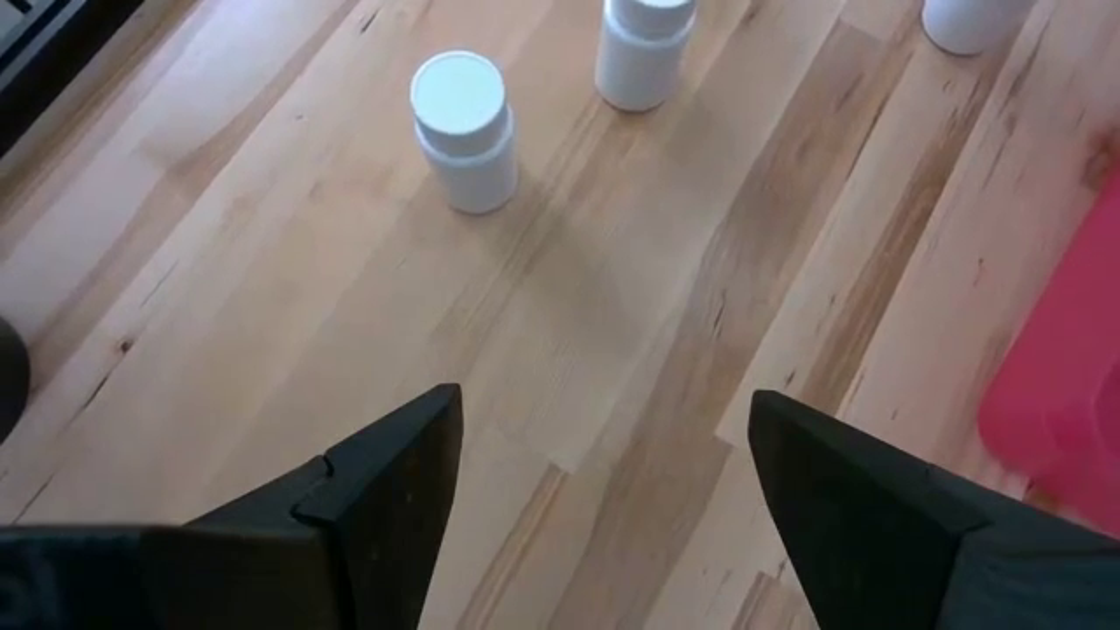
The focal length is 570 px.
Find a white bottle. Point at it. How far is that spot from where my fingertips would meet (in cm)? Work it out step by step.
Where the fingertips would meet: at (616, 420), depth ≈ 11.0 cm
White bottle: at (461, 107), depth ≈ 20.7 cm
Ahead = object depth - fingertip depth = 20.7 - 11.0 = 9.7 cm
Right of the fingertips ≈ -4.8 cm
Down from the fingertips ≈ -9.7 cm
Straight-line distance = sqrt(ahead^2 + right^2 + down^2) = sqrt(9.7^2 + (-4.8)^2 + (-9.7)^2) = 14.5 cm
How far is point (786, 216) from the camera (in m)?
0.28
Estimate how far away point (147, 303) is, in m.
0.26
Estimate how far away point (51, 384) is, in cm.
25.0
